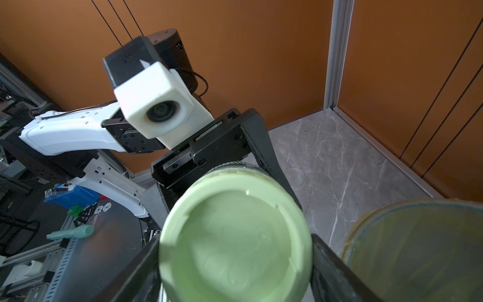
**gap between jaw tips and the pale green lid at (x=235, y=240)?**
0.3 in.

